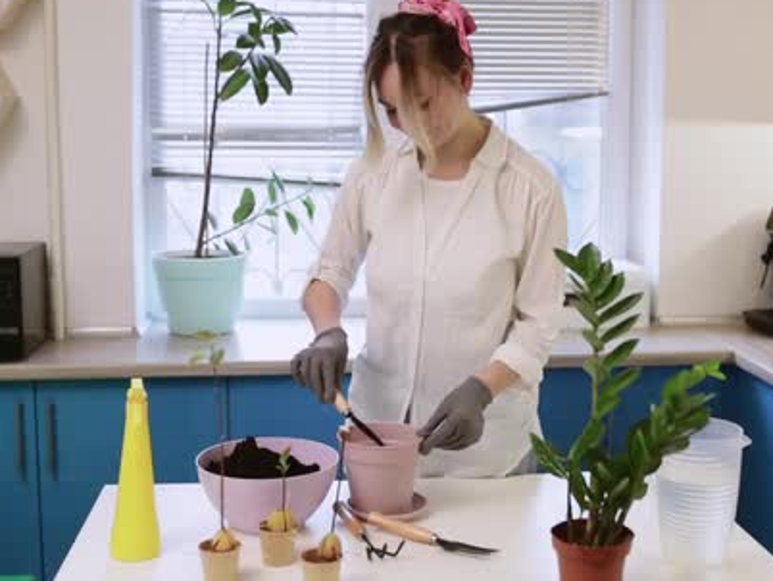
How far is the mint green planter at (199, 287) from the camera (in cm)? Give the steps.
Opposite edges: (152, 263), (245, 263)
Real size ≈ 25.7 cm
Size in pixels = 245 − 152 = 93 px
Focal length ≈ 1110 px
Distance = focal length × real size / size in pixels = 1110 × 25.7 / 93 = 306.7 cm
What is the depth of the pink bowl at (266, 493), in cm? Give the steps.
Opposite edges: (197, 477), (335, 477)
Real size ≈ 18.7 cm
Size in pixels = 335 − 197 = 138 px
Distance = focal length × real size / size in pixels = 1110 × 18.7 / 138 = 150.4 cm
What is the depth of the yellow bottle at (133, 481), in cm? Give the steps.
Opposite edges: (134, 378), (134, 562)
Real size ≈ 24.3 cm
Size in pixels = 562 − 378 = 184 px
Distance = focal length × real size / size in pixels = 1110 × 24.3 / 184 = 146.6 cm
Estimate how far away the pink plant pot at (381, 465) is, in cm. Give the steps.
Opposite edges: (383, 421), (383, 515)
Real size ≈ 13.2 cm
Size in pixels = 515 − 421 = 94 px
Distance = focal length × real size / size in pixels = 1110 × 13.2 / 94 = 155.9 cm
